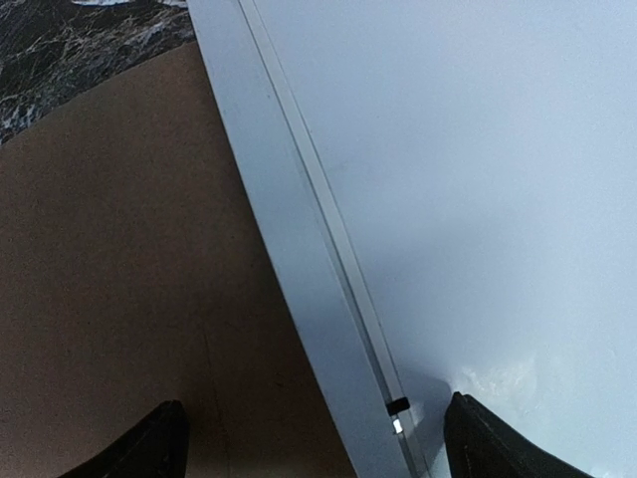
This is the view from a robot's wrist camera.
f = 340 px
Test item: indicate whether the white sheet located at <477, 178> is located left or right of the gripper.
A. right
B. left
=> A
How far forward of the tool tip is the white sheet located at <477, 178>, along the tool axis?
A. 9 centimeters
B. 6 centimeters
C. 4 centimeters
=> C
